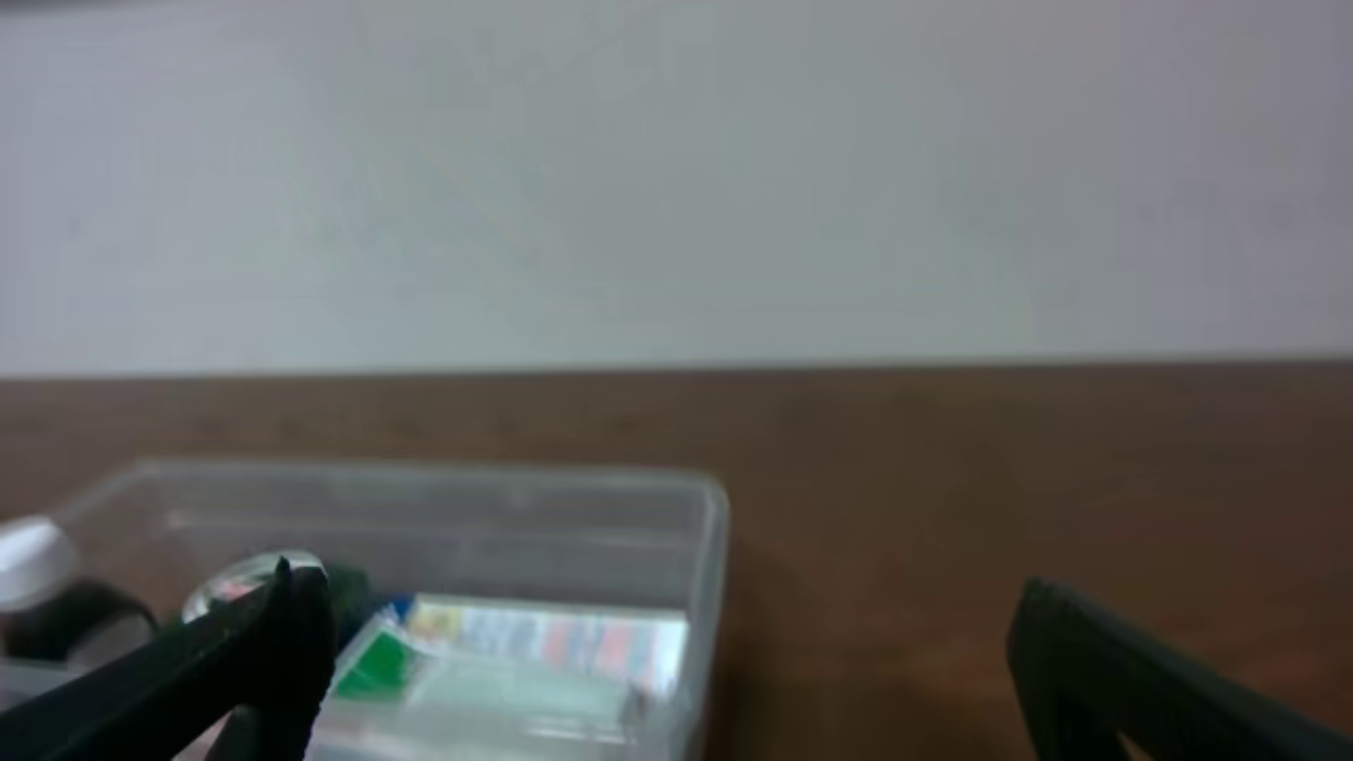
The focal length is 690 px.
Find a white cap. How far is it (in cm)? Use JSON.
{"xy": [39, 559], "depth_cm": 27.1}
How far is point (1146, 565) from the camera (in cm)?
35.6
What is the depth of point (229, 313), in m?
0.682
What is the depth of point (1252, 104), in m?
0.475
